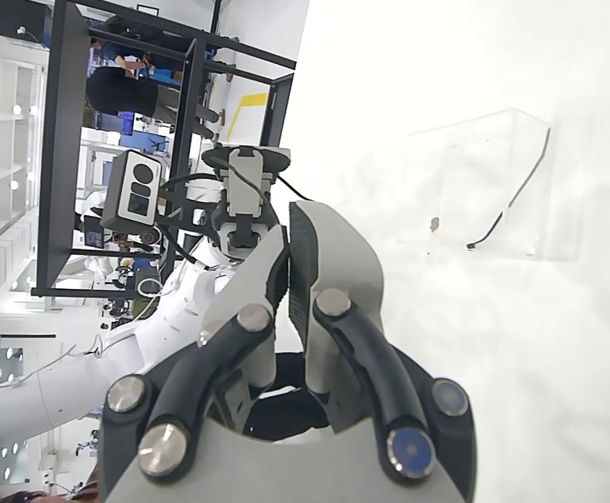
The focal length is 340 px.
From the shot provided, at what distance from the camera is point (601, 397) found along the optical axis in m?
0.19

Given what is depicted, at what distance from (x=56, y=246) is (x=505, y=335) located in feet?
3.42

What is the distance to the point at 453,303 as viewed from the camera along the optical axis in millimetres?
286

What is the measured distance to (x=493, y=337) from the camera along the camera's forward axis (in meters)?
0.25

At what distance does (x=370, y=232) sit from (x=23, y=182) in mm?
5888

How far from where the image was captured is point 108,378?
465 millimetres

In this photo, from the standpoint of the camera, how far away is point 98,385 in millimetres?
465

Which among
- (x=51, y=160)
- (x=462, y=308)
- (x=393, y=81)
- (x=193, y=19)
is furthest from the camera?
(x=193, y=19)

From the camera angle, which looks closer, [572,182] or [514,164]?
[572,182]

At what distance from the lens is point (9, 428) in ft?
1.43

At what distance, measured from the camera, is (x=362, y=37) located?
40.8cm

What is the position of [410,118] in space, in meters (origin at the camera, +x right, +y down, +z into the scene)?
(0.107, -0.134, 0.332)

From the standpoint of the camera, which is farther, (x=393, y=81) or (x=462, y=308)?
(x=393, y=81)

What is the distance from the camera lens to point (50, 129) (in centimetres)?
74.3

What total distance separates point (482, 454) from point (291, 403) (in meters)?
0.89

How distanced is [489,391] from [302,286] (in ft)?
0.73

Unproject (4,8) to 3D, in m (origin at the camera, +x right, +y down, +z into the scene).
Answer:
(-2.848, -2.239, 2.621)

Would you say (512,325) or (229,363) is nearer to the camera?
(229,363)

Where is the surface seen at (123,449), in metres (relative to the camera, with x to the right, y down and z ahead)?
(-0.034, 0.037, 0.065)

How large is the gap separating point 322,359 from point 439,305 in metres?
0.24

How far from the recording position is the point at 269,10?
239.6 centimetres

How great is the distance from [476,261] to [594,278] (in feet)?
0.26

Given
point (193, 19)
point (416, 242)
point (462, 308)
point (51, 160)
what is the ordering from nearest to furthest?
point (462, 308)
point (416, 242)
point (51, 160)
point (193, 19)
